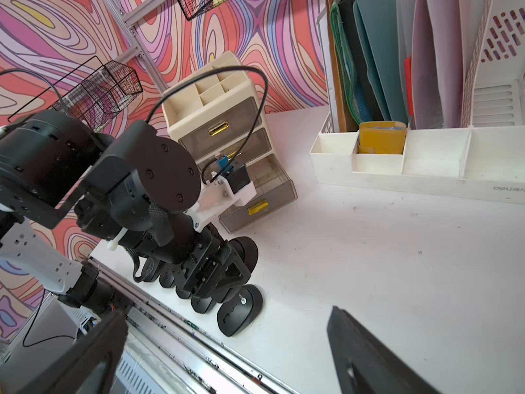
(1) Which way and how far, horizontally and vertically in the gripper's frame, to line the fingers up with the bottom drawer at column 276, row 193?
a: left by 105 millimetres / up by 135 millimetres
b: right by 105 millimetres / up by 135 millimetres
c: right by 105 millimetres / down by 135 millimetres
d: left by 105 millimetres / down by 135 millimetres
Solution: c: right by 105 millimetres / down by 135 millimetres
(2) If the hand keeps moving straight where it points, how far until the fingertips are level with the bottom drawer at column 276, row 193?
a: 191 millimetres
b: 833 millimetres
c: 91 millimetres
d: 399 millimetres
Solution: d: 399 millimetres
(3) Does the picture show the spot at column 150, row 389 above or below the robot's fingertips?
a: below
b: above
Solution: a: below
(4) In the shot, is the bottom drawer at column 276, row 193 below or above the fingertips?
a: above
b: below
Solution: a: above
